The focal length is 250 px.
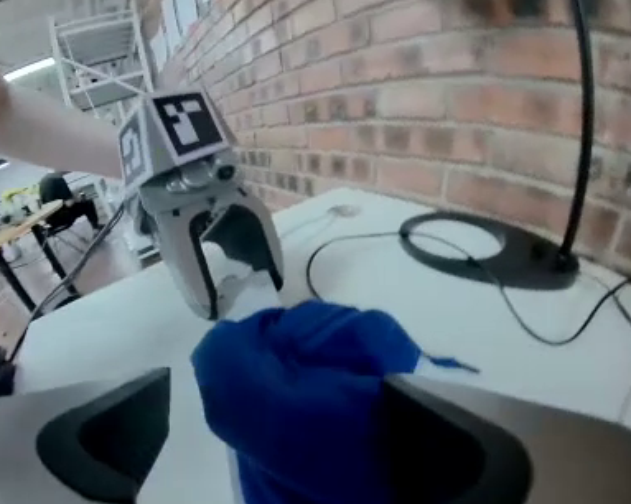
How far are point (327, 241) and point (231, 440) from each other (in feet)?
0.901

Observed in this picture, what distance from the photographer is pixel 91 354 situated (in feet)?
0.571

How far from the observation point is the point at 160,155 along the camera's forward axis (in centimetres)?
14.9

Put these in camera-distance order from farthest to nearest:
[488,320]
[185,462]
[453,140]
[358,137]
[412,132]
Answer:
[358,137] > [412,132] > [453,140] > [488,320] > [185,462]

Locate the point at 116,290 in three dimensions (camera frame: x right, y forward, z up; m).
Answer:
(-0.261, 0.263, -0.053)

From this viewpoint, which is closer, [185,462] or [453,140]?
[185,462]

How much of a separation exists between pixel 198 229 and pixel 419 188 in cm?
34.4

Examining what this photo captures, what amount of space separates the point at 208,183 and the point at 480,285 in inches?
10.73

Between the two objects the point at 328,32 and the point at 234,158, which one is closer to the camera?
the point at 234,158

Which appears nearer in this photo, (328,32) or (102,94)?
(328,32)

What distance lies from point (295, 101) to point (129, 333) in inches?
21.30

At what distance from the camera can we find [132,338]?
7.72 inches

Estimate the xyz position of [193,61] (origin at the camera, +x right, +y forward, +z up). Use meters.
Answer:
(-0.465, 0.773, 0.775)

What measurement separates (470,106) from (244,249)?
339mm

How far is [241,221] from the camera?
0.796 ft

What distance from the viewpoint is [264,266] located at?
23.9 centimetres

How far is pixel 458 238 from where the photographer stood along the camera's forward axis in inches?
12.04

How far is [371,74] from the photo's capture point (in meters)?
0.356

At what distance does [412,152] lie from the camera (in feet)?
1.227

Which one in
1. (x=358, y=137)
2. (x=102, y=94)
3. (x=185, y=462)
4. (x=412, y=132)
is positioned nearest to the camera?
(x=185, y=462)

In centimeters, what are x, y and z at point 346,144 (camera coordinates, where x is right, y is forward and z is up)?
(6.4, 46.3, 20.8)

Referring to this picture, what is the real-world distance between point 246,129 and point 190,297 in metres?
0.695

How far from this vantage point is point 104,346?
0.184 metres
